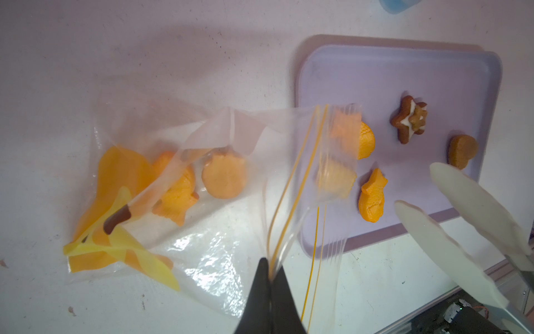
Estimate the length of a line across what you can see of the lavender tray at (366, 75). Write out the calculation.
Actual size ≈ 23.1 cm
Edges: (391, 237), (400, 48)
Size in pixels = √((400 - 391)² + (237 - 48)²) = 189 px
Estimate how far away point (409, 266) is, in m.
0.313
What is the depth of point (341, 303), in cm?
27.9
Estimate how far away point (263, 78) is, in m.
0.176
